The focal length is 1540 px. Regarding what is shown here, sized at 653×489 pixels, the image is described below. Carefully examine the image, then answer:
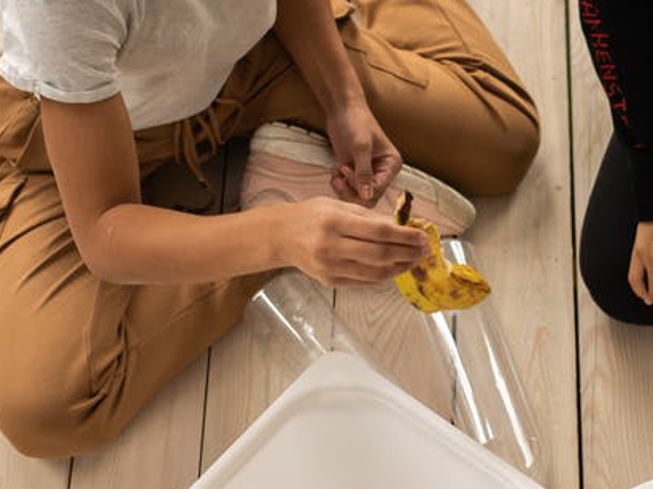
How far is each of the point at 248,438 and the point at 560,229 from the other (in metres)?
0.46

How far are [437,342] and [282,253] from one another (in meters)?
0.34

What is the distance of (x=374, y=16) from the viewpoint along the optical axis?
64.9 inches

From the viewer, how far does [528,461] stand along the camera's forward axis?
1.42 m

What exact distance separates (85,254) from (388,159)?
1.07 feet

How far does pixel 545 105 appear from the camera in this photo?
164 centimetres

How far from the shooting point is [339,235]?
115 cm

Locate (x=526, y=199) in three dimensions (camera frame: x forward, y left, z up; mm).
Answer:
(1577, -206, 47)

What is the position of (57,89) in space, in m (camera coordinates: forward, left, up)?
(1.18, 0.20, 0.11)

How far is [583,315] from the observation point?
4.91 ft

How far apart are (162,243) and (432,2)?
53cm

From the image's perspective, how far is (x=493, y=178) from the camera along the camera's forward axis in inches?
61.1

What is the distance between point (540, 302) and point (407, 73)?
10.4 inches

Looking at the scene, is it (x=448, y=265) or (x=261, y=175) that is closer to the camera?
(x=448, y=265)

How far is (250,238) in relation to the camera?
1.21 meters

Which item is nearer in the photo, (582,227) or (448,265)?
(448,265)

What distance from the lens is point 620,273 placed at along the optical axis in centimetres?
142

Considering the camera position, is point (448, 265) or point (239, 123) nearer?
point (448, 265)

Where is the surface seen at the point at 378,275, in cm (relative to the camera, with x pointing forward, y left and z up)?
(118, -4, -2)

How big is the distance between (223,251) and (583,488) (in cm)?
43

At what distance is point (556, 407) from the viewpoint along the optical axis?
1451 mm
